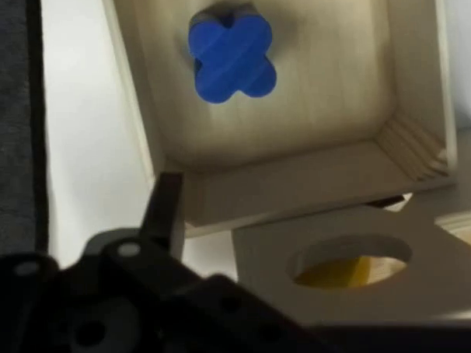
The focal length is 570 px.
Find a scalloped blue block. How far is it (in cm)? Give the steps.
Location: (227, 46)
Edge pixels: (195, 60), (266, 52)
Span in the image = √((266 − 195)² + (60 − 52)²) = 71 px
Real span ≈ 3.0 cm
Depth = focal length × real span ÷ span in the image = 570 × 3.0 ÷ 71 = 24.1 cm
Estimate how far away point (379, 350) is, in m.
0.089
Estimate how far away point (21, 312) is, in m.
0.095
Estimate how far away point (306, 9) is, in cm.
28.0
